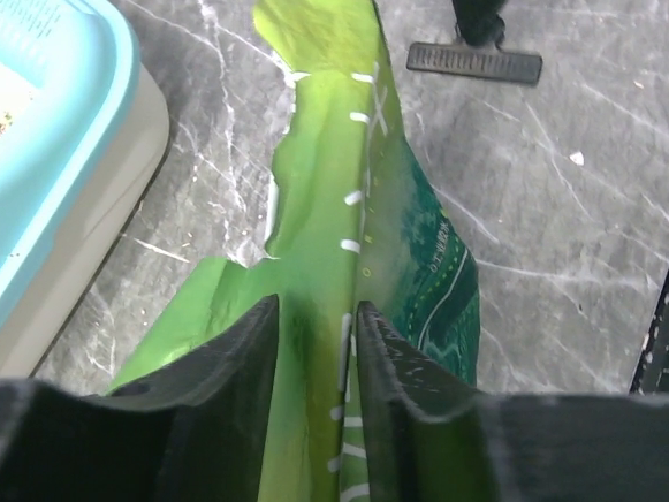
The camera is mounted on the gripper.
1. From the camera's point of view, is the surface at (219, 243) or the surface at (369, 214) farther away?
the surface at (219, 243)
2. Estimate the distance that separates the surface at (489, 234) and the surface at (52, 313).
0.353m
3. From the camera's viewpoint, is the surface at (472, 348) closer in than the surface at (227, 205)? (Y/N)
Y
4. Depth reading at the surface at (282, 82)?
0.397m
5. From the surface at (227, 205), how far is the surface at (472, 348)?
0.236m
